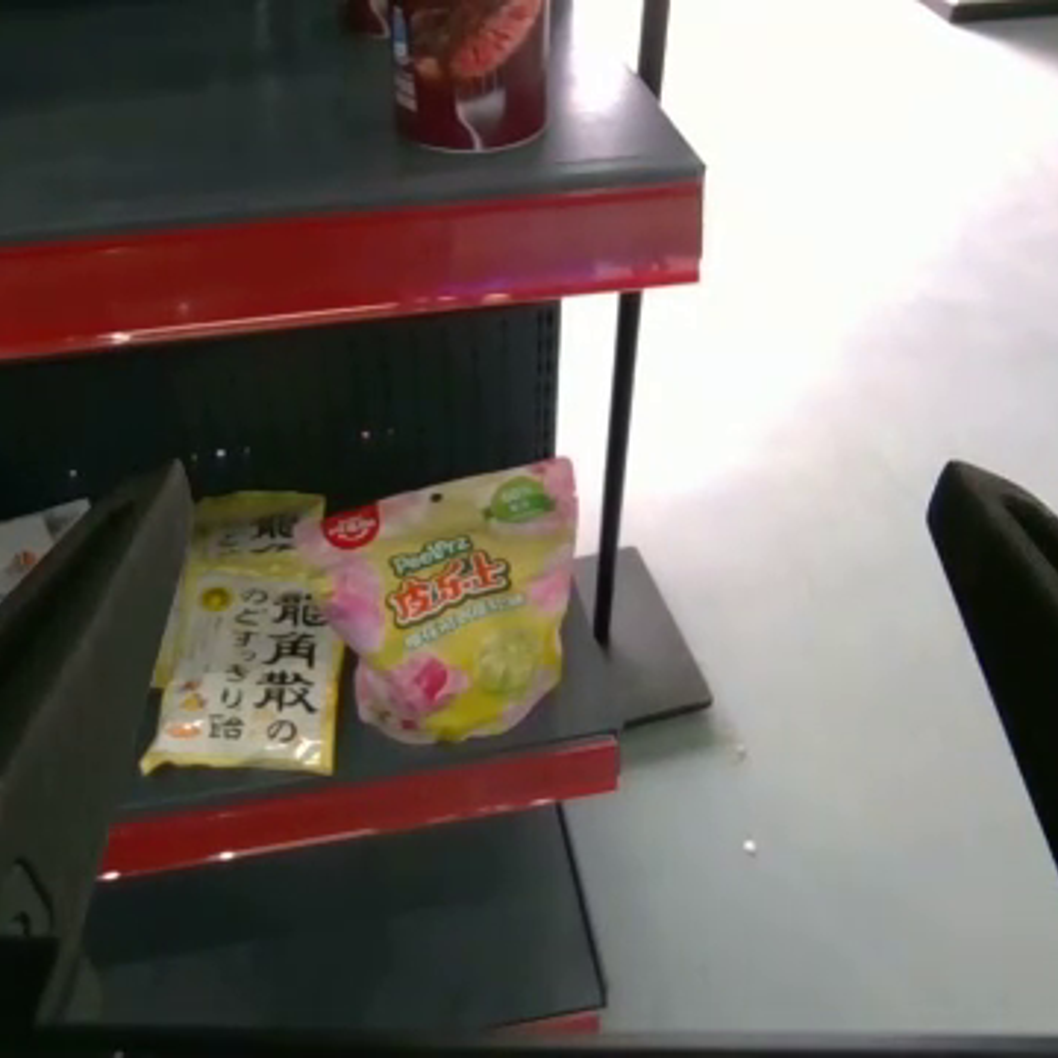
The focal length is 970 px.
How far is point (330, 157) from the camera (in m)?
0.396
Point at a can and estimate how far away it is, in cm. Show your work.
Pixel: (468, 42)
Endpoints: (395, 76), (548, 76)
Size in the image = 548 - 395 = 153 px
Real size: about 6.1 cm
Distance from the camera = focal length * real size / size in the image = 970 * 6.1 / 153 = 38.7 cm
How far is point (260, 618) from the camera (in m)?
0.745
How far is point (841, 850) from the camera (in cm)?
117.7
